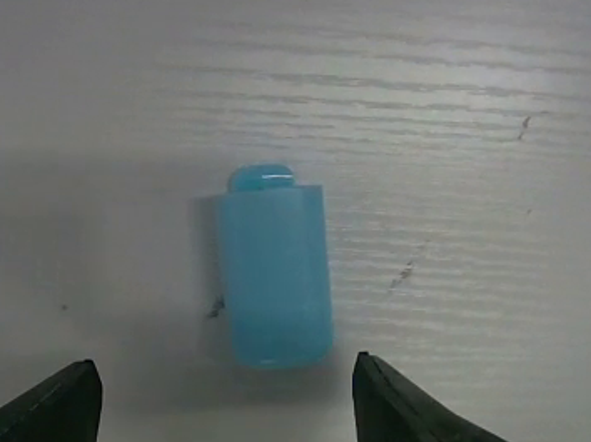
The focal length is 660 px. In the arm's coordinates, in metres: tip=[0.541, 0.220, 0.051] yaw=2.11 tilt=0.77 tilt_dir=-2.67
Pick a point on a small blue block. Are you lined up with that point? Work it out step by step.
Small blue block: at (276, 287)
Where the gripper would land if lowered straight down: (224, 361)
Offset right in the picture ≈ 0.011 m
Offset up in the picture ≈ 0.019 m
Picture right, in the arm's axes = (cos(yaw), sin(yaw)) = (cos(2.11), sin(2.11)) = (-0.513, 0.858)
Picture up, in the arm's axes = (-sin(yaw), cos(yaw)) = (-0.858, -0.513)
Move = offset right · picture right + offset up · picture up = 0.011 · (-0.513, 0.858) + 0.019 · (-0.858, -0.513) = (-0.022, 0.000) m
Target = tip + move = (0.541, 0.220) + (-0.022, 0.000) = (0.519, 0.220) m
Length of the move = √((-0.022)² + 0.000²) = 0.022 m
Lined up (within 0.02 m)? 0.022 ≥ 0.02, so no
